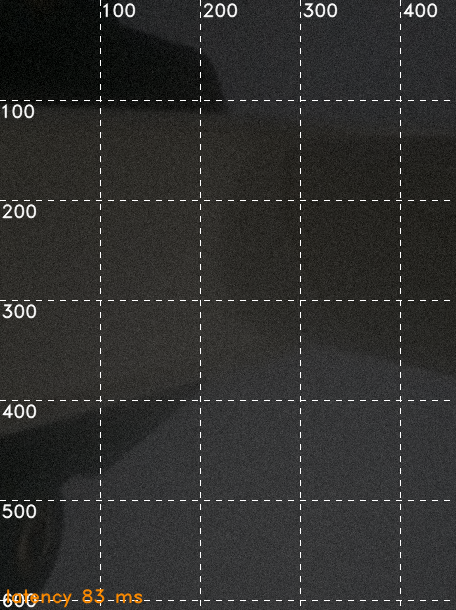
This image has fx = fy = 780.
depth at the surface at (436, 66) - 34.1 centimeters
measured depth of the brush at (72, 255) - 7.8 centimeters
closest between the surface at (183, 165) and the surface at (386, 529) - the surface at (183, 165)
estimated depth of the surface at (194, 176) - 8.9 centimeters
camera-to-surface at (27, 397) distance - 7.7 centimeters
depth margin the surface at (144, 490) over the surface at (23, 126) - 19.5 centimeters
